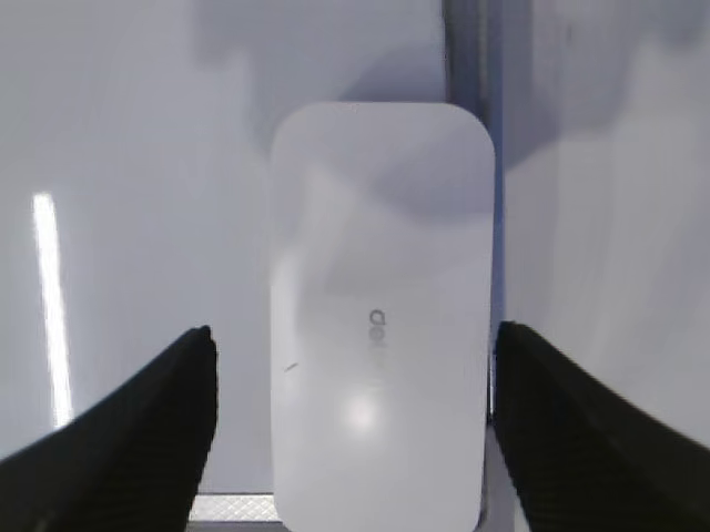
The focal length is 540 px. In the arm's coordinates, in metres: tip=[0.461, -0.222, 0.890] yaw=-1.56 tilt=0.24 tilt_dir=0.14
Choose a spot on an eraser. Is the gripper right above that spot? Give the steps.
Eraser: pixel (383, 311)
Spot straight below the gripper: (353, 318)
Gap right in the picture ≈ 0.008 m
Gap up in the picture ≈ 0.002 m
Picture right, in the arm's axes = (cos(yaw), sin(yaw)) = (cos(-1.56), sin(-1.56)) = (0.011, -1.000)
Picture up, in the arm's axes = (-sin(yaw), cos(yaw)) = (1.000, 0.011)
Move = gap right · picture right + gap up · picture up = 0.008 · (0.011, -1.000) + 0.002 · (1.000, 0.011) = (0.002, -0.008) m
Target = tip + move = (0.461, -0.222) + (0.002, -0.008) = (0.463, -0.230) m
Length of the move = √(0.002² + (-0.008)²) = 0.008 m
Lined up (within 0.02 m)? 0.008 < 0.02, so yes
